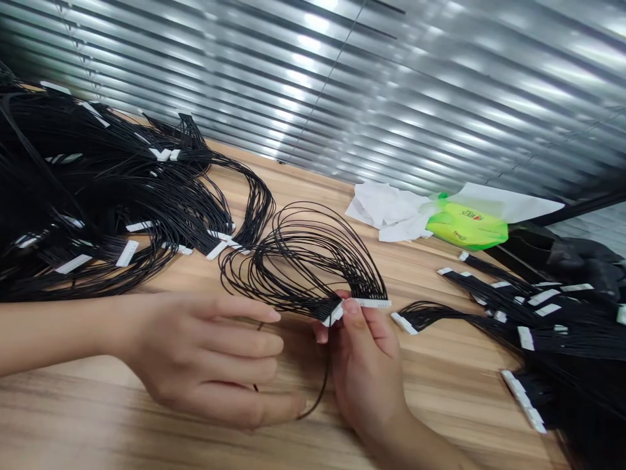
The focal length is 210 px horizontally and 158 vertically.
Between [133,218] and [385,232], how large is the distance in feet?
1.140

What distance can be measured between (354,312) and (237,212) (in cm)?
21.3

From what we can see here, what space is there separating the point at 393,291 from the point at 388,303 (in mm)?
128

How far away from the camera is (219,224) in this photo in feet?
0.778

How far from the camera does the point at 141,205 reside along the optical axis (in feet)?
0.629

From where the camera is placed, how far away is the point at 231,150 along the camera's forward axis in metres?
0.375

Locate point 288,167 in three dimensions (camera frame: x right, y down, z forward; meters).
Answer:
(-0.050, -0.176, 0.400)

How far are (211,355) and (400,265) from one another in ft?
1.001

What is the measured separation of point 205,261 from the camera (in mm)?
213

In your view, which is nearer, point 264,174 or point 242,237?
point 242,237

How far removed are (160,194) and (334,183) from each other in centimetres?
31.3

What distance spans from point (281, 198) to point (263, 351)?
28.2 cm

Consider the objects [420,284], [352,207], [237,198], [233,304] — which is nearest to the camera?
[233,304]

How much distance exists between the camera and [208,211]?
0.236m

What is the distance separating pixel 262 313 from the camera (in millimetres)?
110

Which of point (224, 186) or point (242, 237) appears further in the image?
point (224, 186)

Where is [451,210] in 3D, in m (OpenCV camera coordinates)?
(0.242, -0.059, 0.424)

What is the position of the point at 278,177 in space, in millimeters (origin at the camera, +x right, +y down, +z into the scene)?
(-65, -139, 369)

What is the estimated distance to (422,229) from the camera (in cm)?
38.5

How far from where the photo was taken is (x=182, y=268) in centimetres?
20.0

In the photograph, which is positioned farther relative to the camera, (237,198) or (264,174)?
(264,174)

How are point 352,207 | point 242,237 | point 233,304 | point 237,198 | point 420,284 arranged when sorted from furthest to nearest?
point 352,207 > point 420,284 > point 237,198 > point 242,237 > point 233,304

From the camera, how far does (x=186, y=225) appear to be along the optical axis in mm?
213
